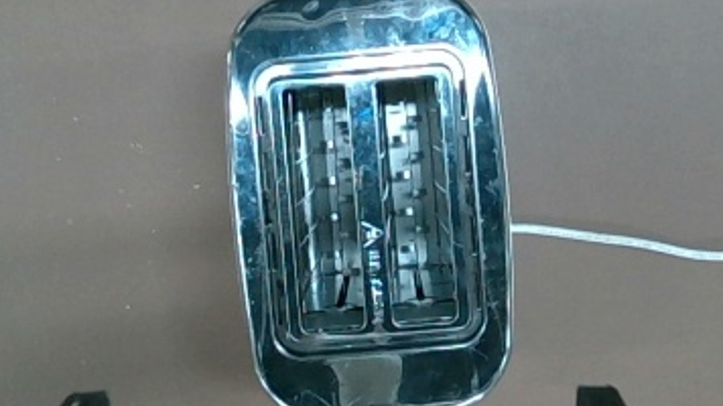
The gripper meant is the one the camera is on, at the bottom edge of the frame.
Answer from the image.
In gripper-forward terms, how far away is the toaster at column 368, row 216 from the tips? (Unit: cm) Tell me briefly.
The toaster at column 368, row 216: 28.0 centimetres.
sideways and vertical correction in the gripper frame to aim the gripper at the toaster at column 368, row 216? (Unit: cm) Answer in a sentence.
Move 0.3 centimetres left and 2.9 centimetres down.
